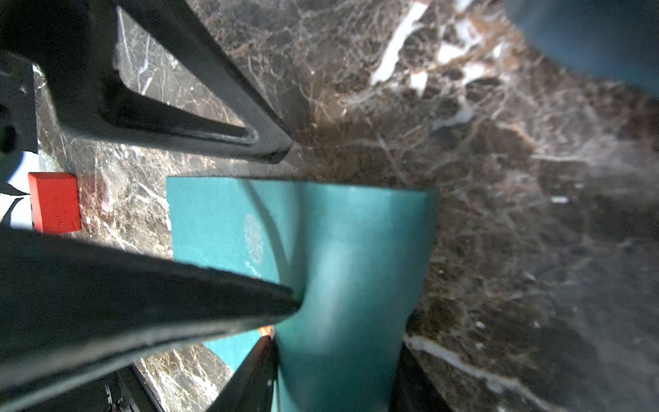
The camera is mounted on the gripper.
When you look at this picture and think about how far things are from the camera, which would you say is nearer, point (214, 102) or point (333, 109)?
point (333, 109)

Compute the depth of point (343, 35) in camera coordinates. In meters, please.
0.090 metres

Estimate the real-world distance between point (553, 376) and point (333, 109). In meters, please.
0.113 metres

